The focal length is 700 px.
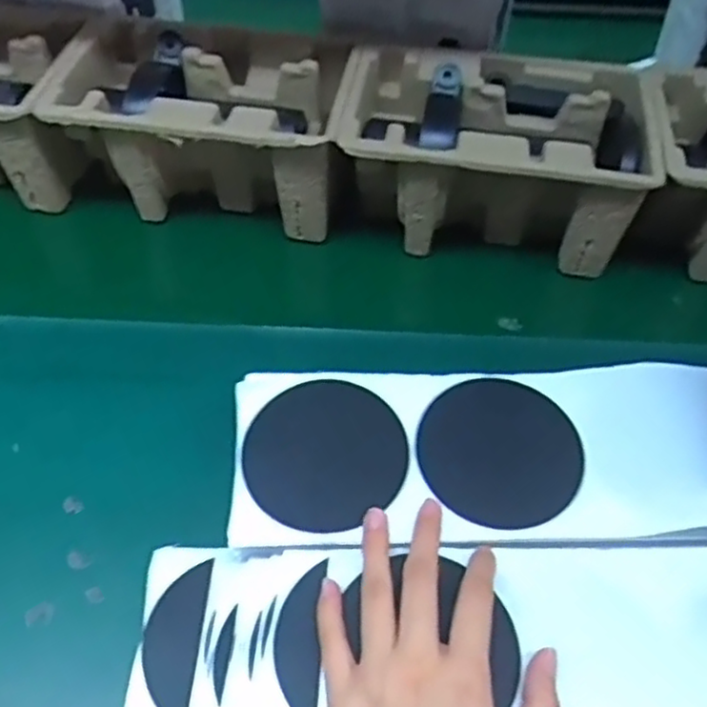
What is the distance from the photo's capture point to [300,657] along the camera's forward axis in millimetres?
350

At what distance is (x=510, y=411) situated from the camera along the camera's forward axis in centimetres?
41.8

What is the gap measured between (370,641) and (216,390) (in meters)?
0.197

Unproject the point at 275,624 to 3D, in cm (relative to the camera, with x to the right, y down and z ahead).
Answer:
(-3.9, 13.8, 35.6)

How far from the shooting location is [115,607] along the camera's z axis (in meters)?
0.394

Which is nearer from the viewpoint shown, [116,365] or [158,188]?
[116,365]

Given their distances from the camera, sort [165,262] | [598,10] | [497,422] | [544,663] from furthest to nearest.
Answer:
[598,10], [165,262], [497,422], [544,663]

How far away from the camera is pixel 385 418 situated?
41.8cm

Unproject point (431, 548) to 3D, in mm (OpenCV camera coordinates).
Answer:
(40, 99, 357)

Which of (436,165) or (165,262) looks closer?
(436,165)

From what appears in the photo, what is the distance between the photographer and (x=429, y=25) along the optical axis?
601mm

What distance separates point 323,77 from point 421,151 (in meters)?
0.140

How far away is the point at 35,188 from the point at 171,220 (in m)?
0.112

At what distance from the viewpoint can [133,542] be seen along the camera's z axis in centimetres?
41.8

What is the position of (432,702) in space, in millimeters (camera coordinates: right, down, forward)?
(34, 151, 304)

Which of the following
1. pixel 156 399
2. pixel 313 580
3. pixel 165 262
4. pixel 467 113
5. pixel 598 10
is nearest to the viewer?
pixel 313 580

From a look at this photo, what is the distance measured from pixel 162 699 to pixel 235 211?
386mm

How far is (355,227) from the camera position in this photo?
0.575 metres

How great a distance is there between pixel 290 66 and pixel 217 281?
0.193 m

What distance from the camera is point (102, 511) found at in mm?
432

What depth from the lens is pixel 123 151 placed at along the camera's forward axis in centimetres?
54.0

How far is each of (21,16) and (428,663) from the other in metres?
0.596

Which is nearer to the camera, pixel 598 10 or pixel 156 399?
pixel 156 399
